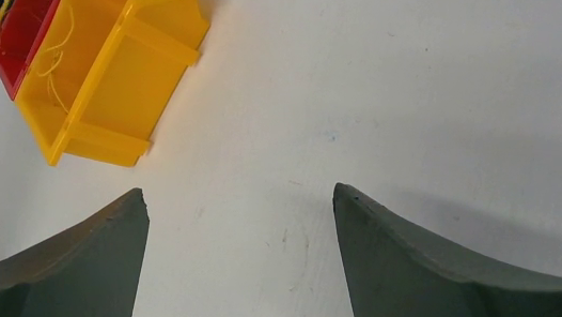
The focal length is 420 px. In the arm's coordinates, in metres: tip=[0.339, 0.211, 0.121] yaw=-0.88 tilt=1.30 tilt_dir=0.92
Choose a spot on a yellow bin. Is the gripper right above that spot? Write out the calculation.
Yellow bin: pixel (128, 28)
Going straight down, the gripper lands at: (368, 228)
Offset right in the image ≈ -0.130 m
Offset up in the image ≈ 0.144 m
Image right, in the arm's axes = (cos(yaw), sin(yaw)) = (cos(-0.88), sin(-0.88)) = (0.637, -0.771)
Image up, in the arm's axes = (-sin(yaw), cos(yaw)) = (0.771, 0.637)
Move = offset right * image right + offset up * image up = -0.130 * (0.637, -0.771) + 0.144 * (0.771, 0.637) = (0.028, 0.192) m
Target = tip + move = (0.339, 0.211) + (0.028, 0.192) = (0.367, 0.403) m
Distance to move = sqrt(0.028^2 + 0.192^2) = 0.194 m
Lined up (within 0.02 m)? 0.194 >= 0.02, so no
